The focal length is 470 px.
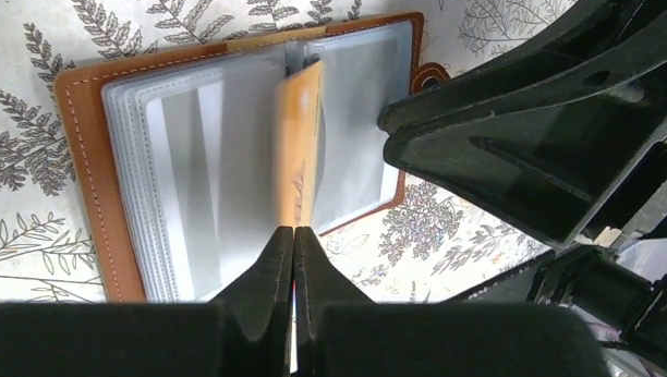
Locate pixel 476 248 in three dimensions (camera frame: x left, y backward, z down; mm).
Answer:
(-109, -369, 46)

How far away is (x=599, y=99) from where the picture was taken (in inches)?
6.68

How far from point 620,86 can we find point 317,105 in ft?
0.34

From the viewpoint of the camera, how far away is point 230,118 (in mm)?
168

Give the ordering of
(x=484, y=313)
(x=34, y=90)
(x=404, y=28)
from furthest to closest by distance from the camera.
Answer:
(x=404, y=28) > (x=34, y=90) > (x=484, y=313)

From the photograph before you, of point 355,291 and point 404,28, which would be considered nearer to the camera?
point 355,291

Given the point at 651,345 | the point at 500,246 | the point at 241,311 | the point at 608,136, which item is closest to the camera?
the point at 241,311

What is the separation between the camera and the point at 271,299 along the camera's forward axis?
3.34 inches

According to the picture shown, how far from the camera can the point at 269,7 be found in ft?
0.55

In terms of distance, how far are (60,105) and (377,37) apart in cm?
12.7

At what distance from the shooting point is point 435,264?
339 millimetres

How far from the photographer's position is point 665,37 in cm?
15.3

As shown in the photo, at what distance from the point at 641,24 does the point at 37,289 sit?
0.800 feet

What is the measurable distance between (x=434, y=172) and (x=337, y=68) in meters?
0.06

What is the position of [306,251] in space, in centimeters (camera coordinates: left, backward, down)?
(0.7, -11.6, 1.5)

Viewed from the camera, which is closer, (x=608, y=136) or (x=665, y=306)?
(x=608, y=136)

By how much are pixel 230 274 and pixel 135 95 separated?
87 mm

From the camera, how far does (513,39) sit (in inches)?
10.91

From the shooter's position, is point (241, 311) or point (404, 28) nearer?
point (241, 311)

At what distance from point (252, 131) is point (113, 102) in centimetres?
5.3

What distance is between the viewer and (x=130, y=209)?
0.517ft

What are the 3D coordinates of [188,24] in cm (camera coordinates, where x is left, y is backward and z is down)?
(4.9, -15.1, -5.5)

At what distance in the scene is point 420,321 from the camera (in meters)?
0.03
